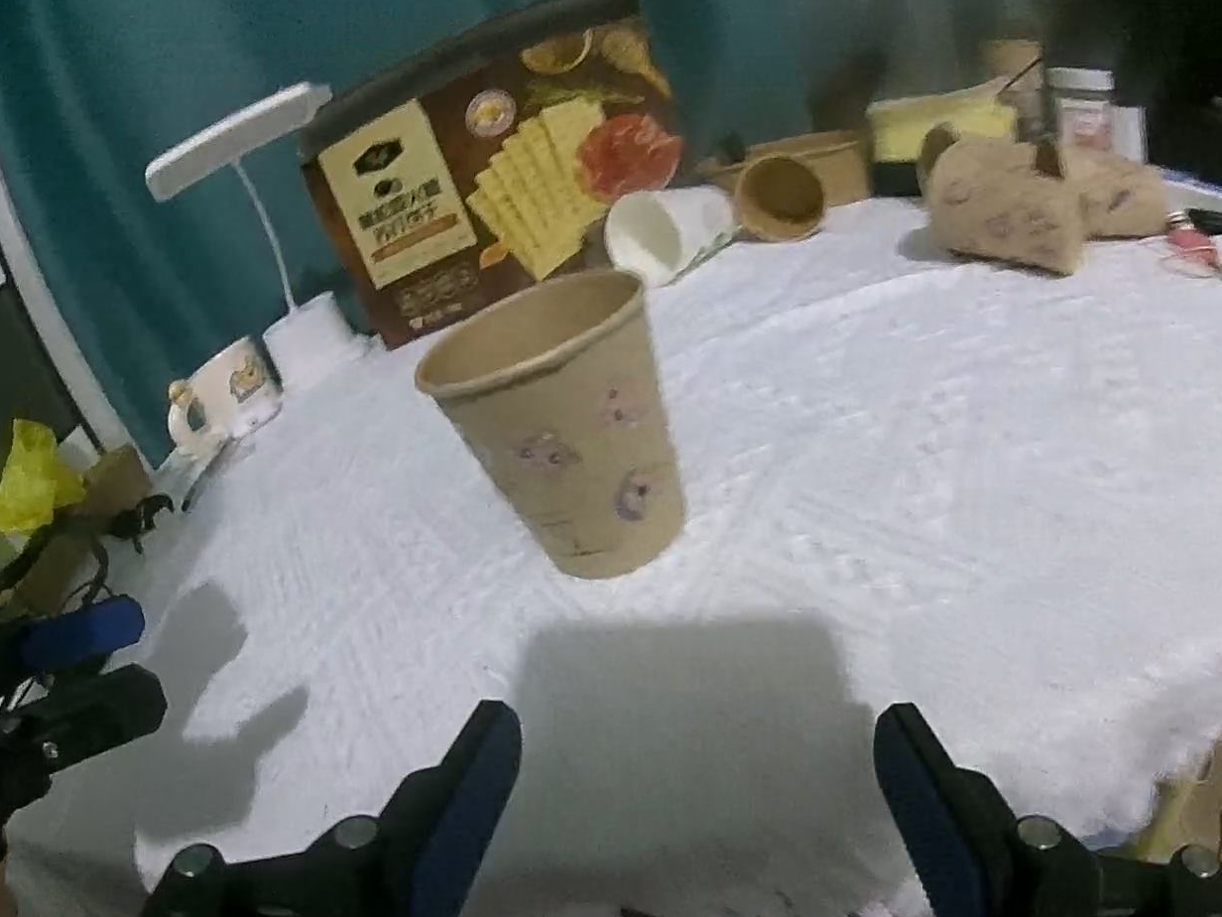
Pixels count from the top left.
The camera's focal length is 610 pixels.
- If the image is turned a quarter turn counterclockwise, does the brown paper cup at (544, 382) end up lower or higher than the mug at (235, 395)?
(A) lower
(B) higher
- (B) higher
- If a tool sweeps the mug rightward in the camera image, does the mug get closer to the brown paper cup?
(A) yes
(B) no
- (A) yes
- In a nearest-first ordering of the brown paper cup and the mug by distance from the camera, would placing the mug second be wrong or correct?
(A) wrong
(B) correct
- (B) correct
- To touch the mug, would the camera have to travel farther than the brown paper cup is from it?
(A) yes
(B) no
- (A) yes
